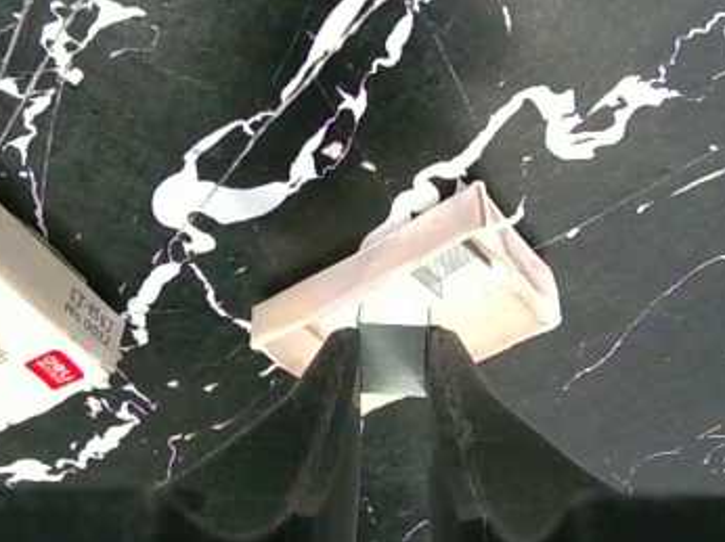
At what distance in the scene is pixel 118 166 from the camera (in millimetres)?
149

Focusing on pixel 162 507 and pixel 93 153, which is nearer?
pixel 162 507

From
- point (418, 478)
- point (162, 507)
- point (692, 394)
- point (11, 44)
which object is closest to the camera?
point (162, 507)

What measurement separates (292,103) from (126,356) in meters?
0.076

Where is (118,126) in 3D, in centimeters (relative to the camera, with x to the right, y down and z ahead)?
(-4.2, -2.5, 14.3)

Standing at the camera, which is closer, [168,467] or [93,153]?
[93,153]

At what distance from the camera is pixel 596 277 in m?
0.171

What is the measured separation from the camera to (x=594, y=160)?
0.150 m

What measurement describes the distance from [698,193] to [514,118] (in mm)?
42

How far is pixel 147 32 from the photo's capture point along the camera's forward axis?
0.131 metres

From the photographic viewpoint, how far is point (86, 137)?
145 mm

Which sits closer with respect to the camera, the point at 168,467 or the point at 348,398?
the point at 348,398

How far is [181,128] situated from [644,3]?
81 millimetres

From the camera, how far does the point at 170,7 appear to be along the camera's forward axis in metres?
0.128

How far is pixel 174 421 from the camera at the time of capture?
20.0cm

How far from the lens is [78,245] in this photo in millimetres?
162

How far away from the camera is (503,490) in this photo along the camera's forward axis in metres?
0.077

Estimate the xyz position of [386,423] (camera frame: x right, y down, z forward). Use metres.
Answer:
(0.006, 0.037, 0.203)

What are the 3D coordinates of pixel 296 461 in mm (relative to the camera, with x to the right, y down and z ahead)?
(-7, 20, 86)

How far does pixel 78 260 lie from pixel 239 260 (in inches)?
1.24

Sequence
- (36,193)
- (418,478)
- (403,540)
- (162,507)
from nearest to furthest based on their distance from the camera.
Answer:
1. (162,507)
2. (36,193)
3. (418,478)
4. (403,540)

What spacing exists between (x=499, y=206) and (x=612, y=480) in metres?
0.106

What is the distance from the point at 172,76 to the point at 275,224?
0.117 feet
